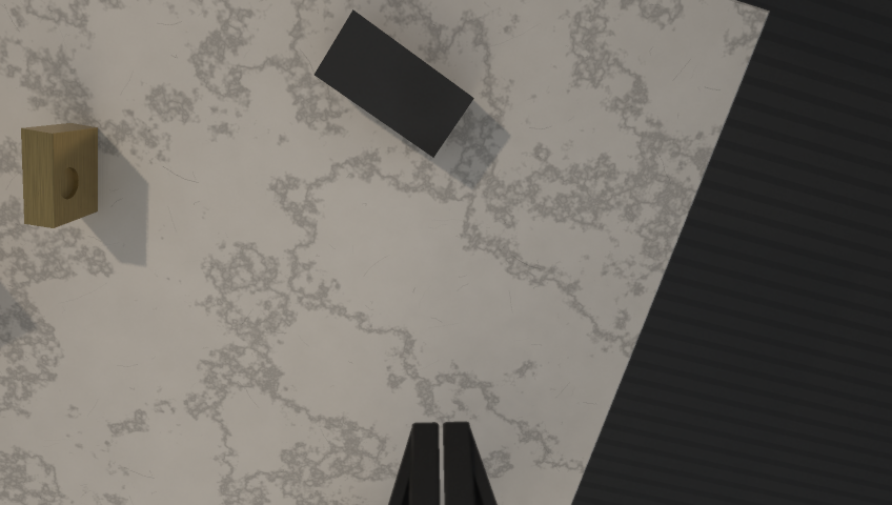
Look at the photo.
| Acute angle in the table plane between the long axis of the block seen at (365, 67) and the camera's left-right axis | 35 deg |
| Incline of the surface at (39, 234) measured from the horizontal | 0 deg |
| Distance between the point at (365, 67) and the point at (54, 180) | 22.8 cm |
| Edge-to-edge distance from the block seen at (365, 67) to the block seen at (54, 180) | 17.8 cm |
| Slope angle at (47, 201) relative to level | 1 deg |
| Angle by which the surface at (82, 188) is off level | 89 deg |
